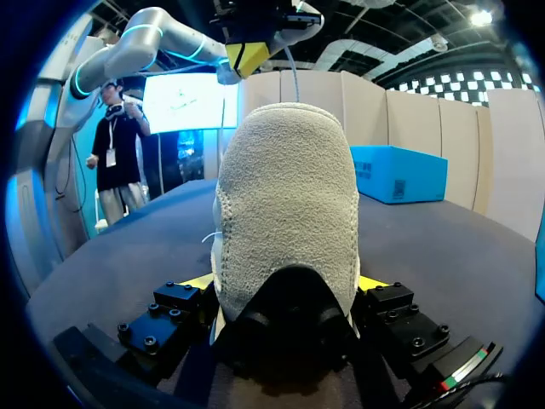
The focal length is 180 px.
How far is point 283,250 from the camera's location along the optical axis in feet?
0.22

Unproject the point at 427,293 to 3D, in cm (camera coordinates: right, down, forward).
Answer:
(13.0, 7.6, 11.1)

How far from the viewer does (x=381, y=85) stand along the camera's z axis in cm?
376.2

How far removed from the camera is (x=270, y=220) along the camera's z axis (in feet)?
0.23

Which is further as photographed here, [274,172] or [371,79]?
[371,79]

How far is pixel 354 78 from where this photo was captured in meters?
1.51

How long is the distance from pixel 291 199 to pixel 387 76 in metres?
5.87

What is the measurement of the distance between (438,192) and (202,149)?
2.21 m

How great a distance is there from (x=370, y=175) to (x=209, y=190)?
50.5cm

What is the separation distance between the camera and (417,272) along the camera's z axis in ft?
0.47

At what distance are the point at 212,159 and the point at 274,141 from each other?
206.0cm

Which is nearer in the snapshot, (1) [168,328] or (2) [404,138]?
(1) [168,328]

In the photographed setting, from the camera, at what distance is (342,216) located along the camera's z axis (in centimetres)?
7.5

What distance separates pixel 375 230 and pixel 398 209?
157 millimetres

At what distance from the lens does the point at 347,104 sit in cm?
157.1

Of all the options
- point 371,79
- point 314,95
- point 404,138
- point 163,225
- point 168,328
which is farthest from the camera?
point 371,79

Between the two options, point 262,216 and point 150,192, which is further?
point 150,192

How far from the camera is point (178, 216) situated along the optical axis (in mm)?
312

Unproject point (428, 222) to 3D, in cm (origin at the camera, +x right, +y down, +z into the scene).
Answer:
(27.9, 2.5, 26.5)

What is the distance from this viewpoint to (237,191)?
74 mm

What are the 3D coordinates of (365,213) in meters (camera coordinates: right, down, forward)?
(0.158, 0.007, 0.325)

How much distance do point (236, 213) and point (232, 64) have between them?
0.518ft

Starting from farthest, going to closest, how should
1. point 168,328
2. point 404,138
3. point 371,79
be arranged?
point 371,79 → point 404,138 → point 168,328
